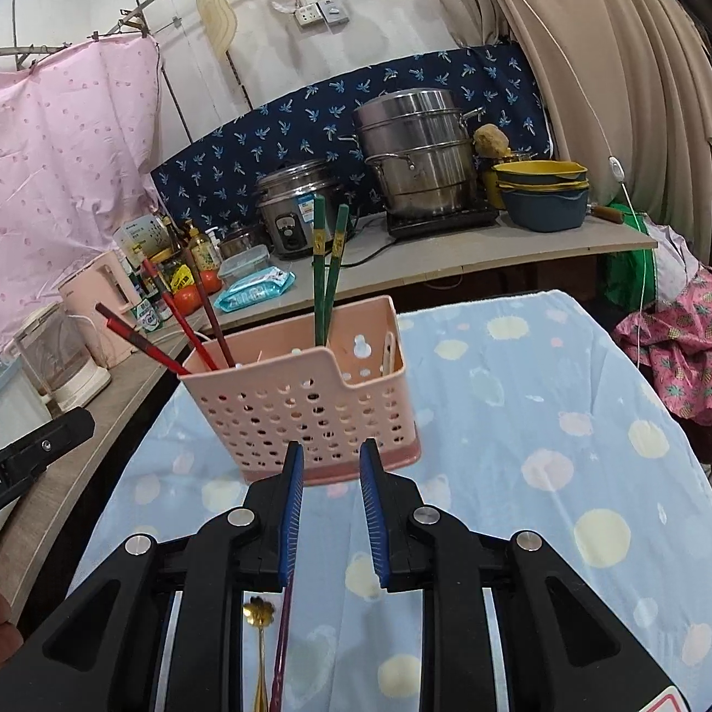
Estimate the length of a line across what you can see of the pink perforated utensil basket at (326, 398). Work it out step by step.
Physical size ≈ 16.0 cm
Opposite edges: (282, 321), (324, 484)
Apparent size = √((324 - 282)² + (484 - 321)²) = 168 px
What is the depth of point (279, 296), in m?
0.734
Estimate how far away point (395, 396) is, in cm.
26.7
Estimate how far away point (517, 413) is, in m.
0.305
